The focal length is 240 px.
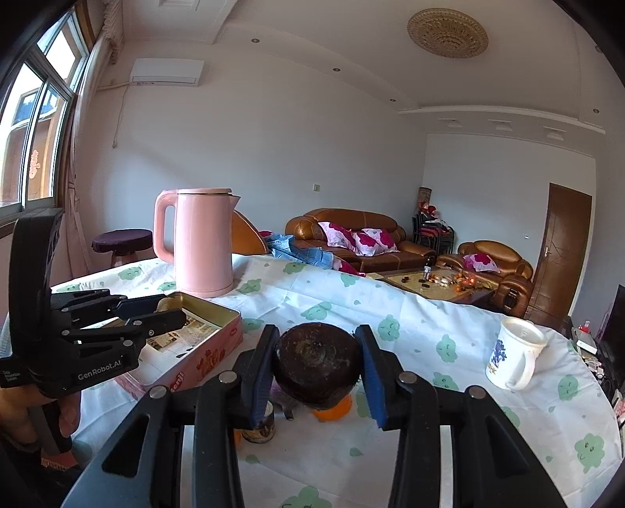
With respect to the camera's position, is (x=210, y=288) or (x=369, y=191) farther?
(x=369, y=191)

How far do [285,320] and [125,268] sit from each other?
43.8cm

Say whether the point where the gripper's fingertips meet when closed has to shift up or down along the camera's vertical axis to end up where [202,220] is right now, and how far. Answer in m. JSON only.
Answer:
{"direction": "up", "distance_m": 0.133}

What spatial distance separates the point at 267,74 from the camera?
2163 millimetres

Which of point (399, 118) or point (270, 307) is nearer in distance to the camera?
point (270, 307)

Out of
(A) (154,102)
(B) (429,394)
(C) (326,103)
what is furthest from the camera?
(C) (326,103)

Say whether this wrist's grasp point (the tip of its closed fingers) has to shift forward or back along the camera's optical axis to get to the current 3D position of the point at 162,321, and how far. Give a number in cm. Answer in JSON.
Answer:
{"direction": "forward", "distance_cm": 2.9}

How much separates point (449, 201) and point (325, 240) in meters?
2.879

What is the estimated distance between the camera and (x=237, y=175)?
7.976 ft

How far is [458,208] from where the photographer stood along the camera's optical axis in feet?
12.337

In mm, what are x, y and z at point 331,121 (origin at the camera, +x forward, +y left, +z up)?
(2857, -214, 2038)

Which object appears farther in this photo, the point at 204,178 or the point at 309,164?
the point at 309,164

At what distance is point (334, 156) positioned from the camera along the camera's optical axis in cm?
306.5

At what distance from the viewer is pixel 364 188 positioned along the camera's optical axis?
11.506 feet

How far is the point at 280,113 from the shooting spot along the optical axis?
245.3 cm

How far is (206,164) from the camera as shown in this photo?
2.197 meters

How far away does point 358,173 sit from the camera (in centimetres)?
336.9

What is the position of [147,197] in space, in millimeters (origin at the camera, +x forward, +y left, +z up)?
(1931, 1711, 735)

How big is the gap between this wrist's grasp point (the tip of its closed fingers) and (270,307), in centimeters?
35.7

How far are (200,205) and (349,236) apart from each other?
242.3 centimetres

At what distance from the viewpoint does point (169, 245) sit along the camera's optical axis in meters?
2.224

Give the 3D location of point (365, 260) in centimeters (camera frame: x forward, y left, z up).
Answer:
(255.8, -53.5, 9.0)

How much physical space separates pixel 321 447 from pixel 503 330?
31.5 centimetres

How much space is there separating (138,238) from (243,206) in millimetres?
1278

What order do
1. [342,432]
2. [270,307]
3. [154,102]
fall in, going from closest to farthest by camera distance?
[342,432], [270,307], [154,102]

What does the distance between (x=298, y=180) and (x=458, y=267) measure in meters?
2.466

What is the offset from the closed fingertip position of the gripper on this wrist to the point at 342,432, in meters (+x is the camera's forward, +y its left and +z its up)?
(0.082, -0.027, -0.137)
